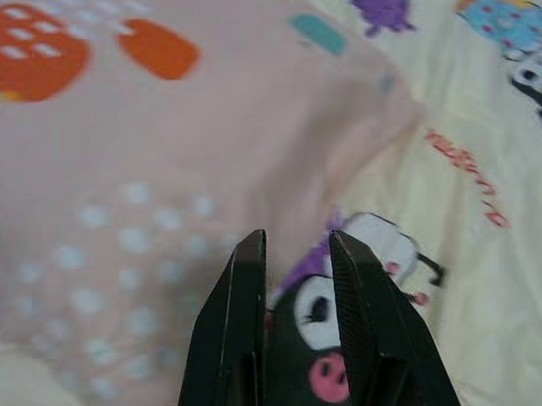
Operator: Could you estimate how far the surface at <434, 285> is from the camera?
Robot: Approximately 0.334 m.
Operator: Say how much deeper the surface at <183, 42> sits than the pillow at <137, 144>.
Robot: Approximately 0.032 m.
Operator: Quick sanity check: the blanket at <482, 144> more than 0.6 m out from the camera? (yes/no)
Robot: No.
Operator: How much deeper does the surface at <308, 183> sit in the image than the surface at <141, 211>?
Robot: Approximately 0.073 m.
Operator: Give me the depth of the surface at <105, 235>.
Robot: Approximately 0.196 m.
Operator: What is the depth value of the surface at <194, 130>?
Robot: Approximately 0.223 m.
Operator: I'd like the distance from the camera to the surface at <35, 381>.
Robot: Approximately 0.237 m.
